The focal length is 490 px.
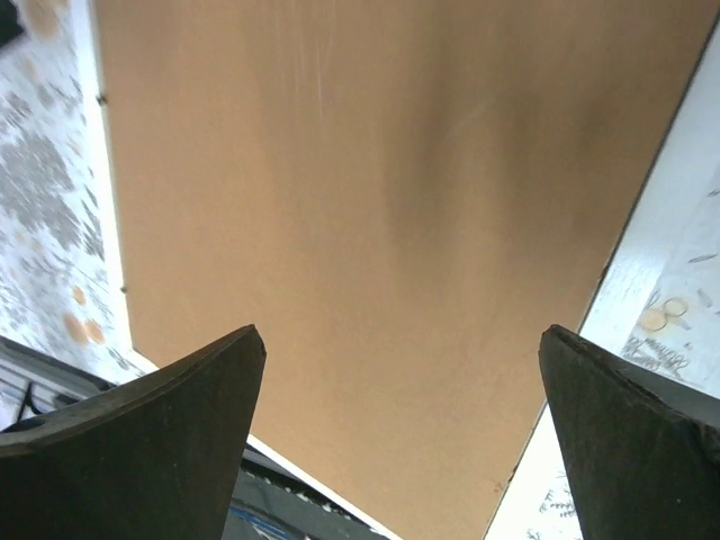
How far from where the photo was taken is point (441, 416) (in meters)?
0.250

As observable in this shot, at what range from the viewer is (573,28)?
0.518 feet

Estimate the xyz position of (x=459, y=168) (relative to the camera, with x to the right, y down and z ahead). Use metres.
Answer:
(0.041, -0.042, 0.198)

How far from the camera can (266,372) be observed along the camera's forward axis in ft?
1.066

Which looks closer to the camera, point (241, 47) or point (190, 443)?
point (190, 443)

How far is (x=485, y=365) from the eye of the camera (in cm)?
22.5

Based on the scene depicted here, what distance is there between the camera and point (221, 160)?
278 mm

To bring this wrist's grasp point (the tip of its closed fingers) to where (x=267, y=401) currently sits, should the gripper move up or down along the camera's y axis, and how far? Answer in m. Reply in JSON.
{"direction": "down", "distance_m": 0.068}

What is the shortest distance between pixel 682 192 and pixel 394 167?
0.114 metres

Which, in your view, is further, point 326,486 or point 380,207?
point 326,486

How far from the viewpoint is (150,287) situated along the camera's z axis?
1.212 ft

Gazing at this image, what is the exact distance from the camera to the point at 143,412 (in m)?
0.086

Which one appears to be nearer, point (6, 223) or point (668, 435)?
point (668, 435)

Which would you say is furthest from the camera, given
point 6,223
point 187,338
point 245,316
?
point 6,223

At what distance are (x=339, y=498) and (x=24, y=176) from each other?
0.398 m

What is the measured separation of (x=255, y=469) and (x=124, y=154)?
0.275m

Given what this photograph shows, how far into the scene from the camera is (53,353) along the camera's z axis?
0.588 metres

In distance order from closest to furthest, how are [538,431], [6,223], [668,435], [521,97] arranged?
[668,435]
[521,97]
[538,431]
[6,223]

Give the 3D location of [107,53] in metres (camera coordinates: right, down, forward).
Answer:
(-0.148, -0.127, 0.299)

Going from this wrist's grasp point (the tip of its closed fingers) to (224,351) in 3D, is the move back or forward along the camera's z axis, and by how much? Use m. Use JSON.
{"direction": "back", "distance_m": 0.027}

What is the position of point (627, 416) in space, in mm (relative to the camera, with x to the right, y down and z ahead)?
(50, 27, 86)

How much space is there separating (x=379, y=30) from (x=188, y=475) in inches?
6.81

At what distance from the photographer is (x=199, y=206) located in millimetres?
304

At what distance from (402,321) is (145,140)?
0.196m

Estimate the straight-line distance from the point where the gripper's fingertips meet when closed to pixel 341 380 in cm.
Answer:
14.6

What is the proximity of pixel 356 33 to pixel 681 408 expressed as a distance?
0.184 metres

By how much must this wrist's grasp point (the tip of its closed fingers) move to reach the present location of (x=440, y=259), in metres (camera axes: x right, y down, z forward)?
(0.024, -0.025, 0.071)
